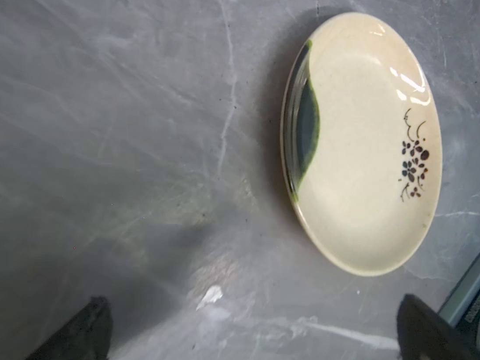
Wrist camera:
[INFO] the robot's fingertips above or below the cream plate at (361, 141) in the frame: below
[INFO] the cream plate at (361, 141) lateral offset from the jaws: right: 7.5cm
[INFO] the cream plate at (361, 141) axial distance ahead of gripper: 12.0cm
